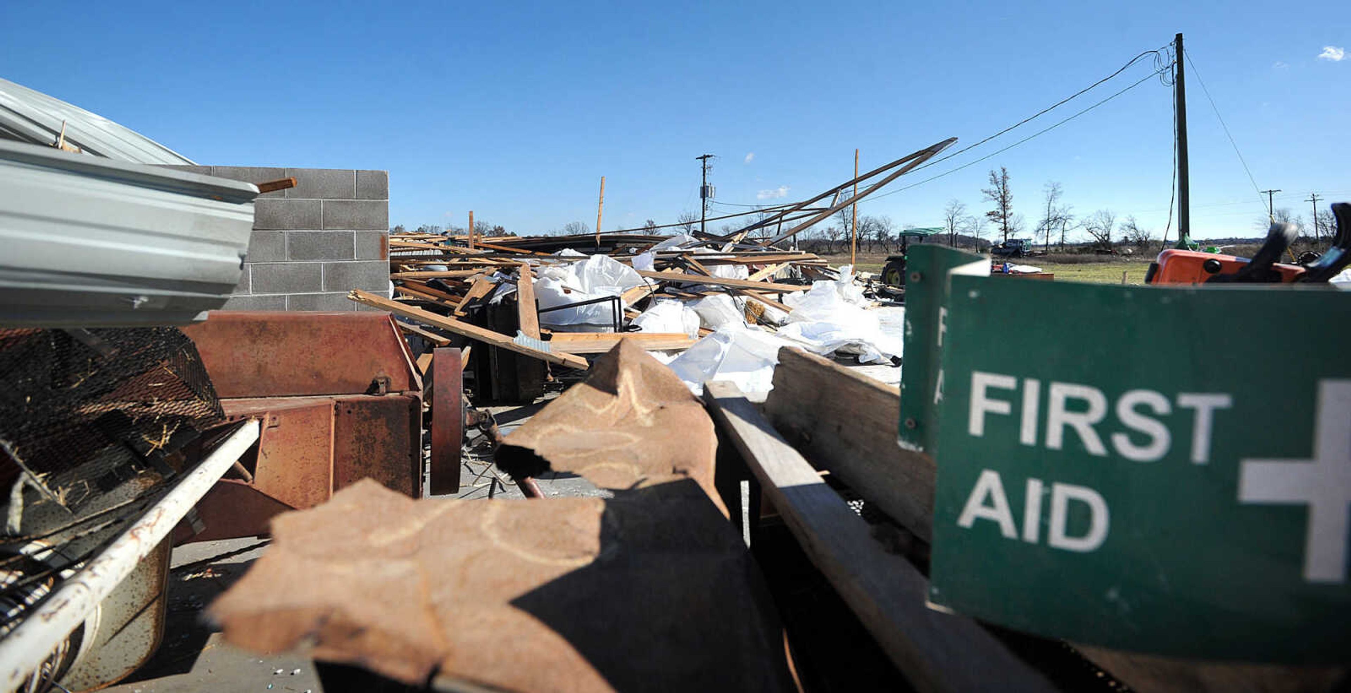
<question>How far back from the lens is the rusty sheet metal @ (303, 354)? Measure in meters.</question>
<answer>2.84 m</answer>
